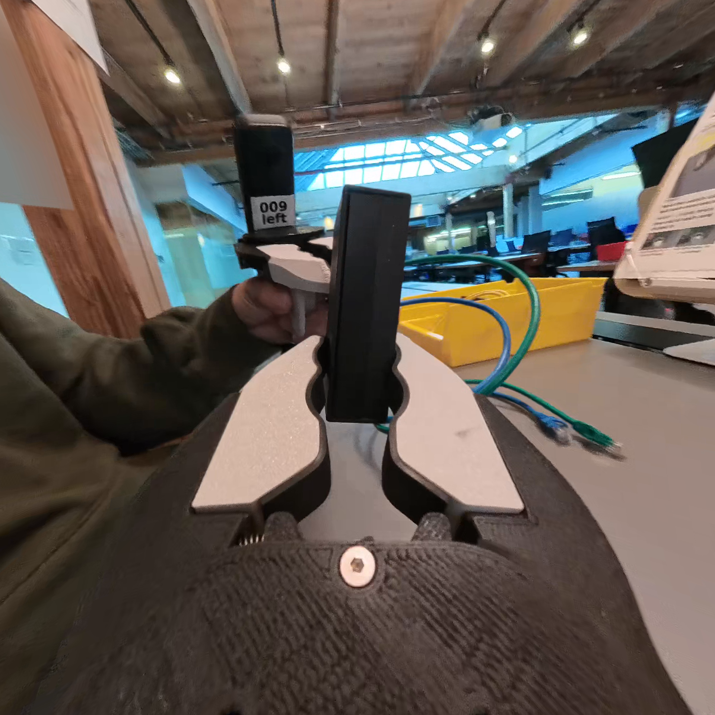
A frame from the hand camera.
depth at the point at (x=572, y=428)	28 centimeters
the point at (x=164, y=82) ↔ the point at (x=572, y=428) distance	550 centimeters
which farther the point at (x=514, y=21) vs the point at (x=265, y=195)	the point at (x=514, y=21)
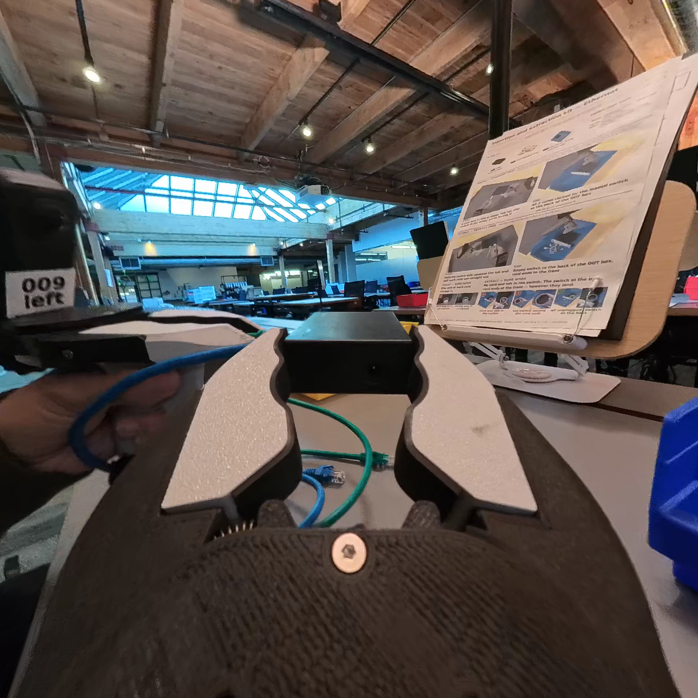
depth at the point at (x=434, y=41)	319 centimeters
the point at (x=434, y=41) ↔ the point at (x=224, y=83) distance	248 centimeters
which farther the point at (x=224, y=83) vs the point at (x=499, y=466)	the point at (x=224, y=83)
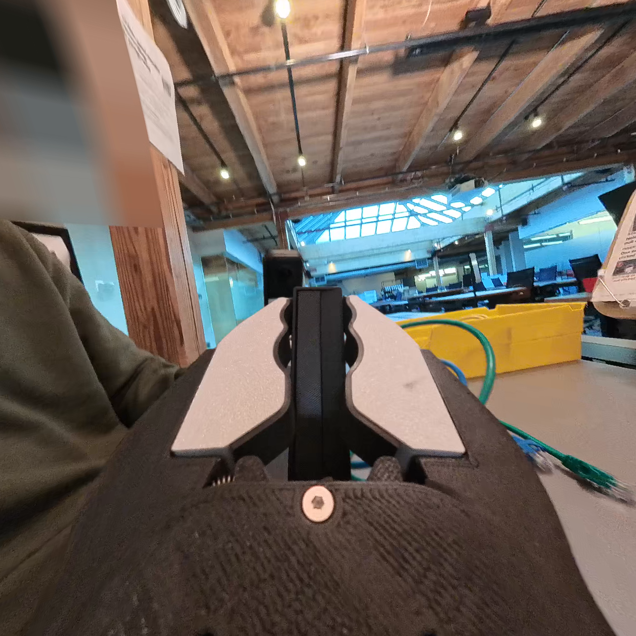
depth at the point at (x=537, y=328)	46 centimeters
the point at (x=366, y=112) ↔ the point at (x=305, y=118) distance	86 centimeters
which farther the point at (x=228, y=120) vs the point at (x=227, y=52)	the point at (x=228, y=120)
